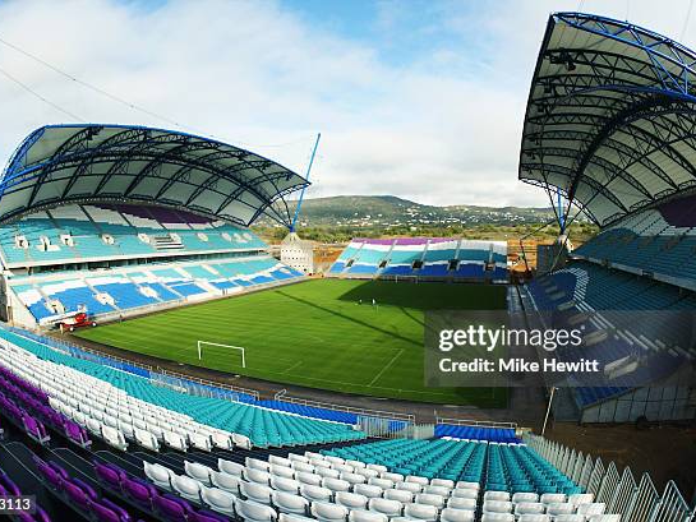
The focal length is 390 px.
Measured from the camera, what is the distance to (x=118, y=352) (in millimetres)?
26224

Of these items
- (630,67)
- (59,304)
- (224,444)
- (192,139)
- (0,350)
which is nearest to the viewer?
(224,444)

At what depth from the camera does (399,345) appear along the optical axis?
88.1 ft

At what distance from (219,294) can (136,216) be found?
671 inches

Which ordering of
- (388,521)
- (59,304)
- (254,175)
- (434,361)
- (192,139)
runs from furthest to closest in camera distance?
(254,175)
(192,139)
(59,304)
(434,361)
(388,521)

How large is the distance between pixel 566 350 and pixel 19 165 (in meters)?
41.9

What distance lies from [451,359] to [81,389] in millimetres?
19605

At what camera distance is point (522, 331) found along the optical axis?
29463 mm

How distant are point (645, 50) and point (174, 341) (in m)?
31.5

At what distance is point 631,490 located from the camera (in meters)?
7.17

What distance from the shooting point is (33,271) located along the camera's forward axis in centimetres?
3855

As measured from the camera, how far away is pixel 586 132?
30.0 meters

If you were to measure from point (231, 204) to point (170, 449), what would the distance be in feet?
192

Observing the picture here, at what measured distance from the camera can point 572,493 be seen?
23.4 ft

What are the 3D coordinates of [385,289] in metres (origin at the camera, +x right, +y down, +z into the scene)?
(4.83, 3.68, 51.34)

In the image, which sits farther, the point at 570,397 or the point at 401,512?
the point at 570,397

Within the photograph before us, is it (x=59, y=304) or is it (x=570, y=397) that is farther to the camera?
(x=59, y=304)

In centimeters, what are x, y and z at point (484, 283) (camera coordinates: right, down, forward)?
(1895, 321, 5447)

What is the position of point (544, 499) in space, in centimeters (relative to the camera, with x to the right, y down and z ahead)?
(320, 389, 638)

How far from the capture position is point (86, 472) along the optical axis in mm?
6516

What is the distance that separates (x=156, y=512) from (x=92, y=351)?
996 inches

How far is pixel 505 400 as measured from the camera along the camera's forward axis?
18701mm

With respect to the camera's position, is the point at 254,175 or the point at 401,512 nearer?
the point at 401,512
